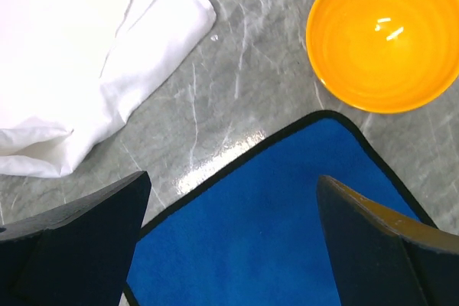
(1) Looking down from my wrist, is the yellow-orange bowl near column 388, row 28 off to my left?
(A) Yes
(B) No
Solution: B
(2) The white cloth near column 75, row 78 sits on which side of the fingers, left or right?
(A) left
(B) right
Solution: A
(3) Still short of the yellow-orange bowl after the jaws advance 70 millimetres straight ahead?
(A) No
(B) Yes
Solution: B
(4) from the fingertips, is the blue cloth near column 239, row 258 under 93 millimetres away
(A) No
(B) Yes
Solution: A
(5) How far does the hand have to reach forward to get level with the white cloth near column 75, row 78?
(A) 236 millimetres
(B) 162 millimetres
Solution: B
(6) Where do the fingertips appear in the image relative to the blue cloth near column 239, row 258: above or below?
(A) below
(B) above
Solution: B
